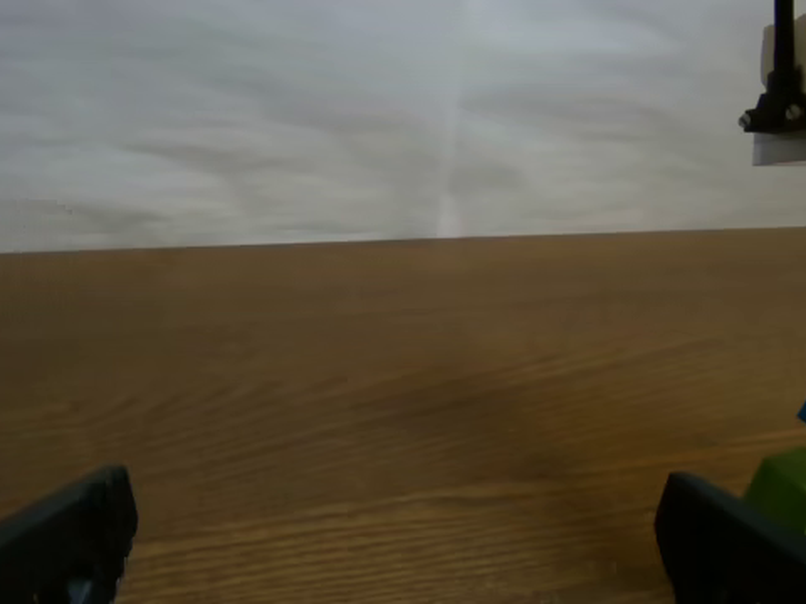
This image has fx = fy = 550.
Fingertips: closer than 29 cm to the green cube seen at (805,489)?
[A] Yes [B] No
[A]
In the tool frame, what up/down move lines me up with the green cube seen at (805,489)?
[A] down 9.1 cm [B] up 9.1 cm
[A]
